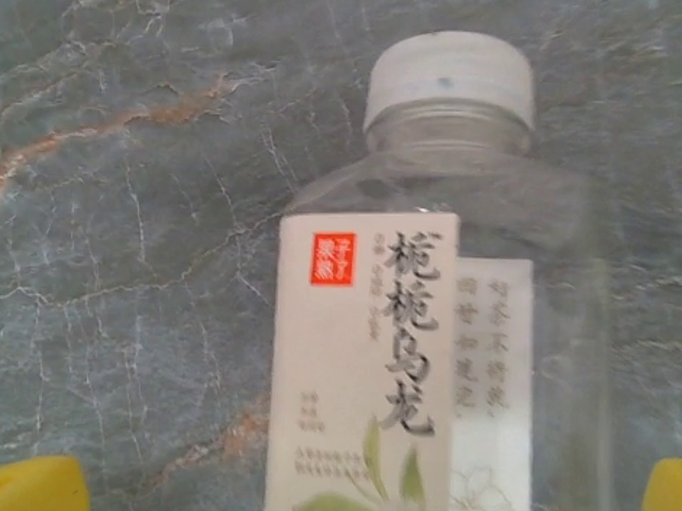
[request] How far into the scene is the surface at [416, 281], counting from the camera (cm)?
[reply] 10.8 cm.
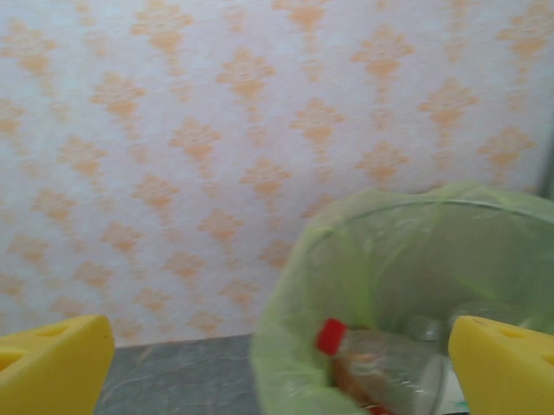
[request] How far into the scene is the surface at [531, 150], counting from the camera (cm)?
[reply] 39.4 cm.
